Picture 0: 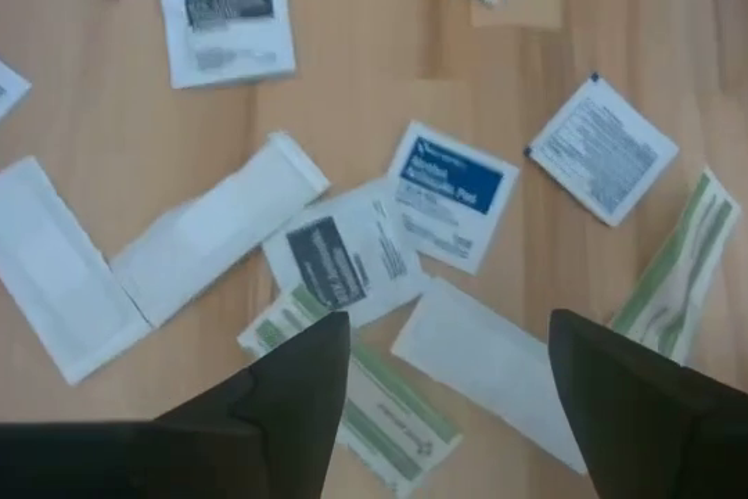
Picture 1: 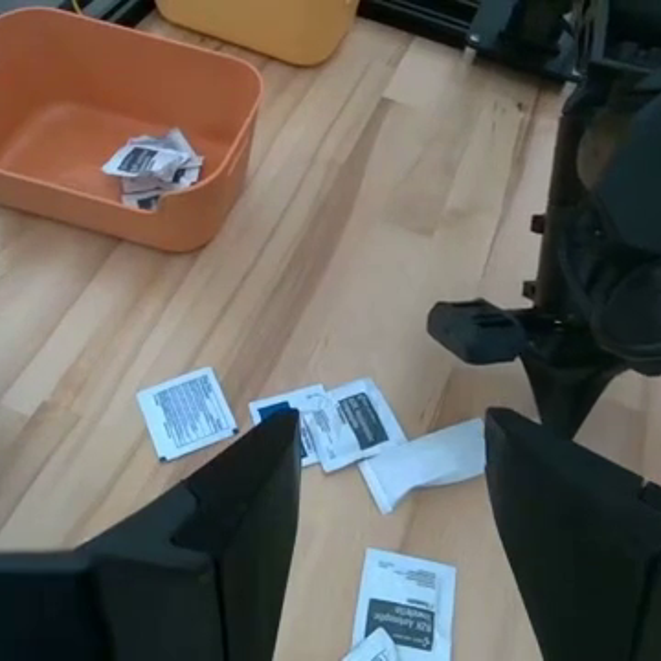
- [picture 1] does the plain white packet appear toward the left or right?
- right
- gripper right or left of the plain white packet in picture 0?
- right
